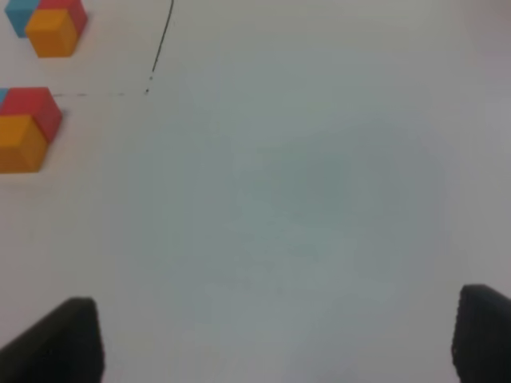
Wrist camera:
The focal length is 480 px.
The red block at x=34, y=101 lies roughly 42 cm from the fingertips.
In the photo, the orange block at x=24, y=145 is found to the left of the gripper.
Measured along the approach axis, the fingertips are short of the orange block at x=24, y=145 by 33 cm.
